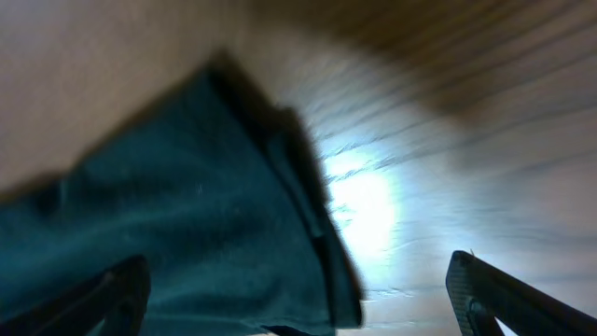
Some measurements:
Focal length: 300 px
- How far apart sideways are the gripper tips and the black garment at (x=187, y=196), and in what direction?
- Roughly 6 cm left for the black garment at (x=187, y=196).
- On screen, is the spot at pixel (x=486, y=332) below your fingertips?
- Yes.
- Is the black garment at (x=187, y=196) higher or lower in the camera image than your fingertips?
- In the camera image, the black garment at (x=187, y=196) appears higher than the fingertips.
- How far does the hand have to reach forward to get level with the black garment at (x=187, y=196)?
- Still 6 cm.
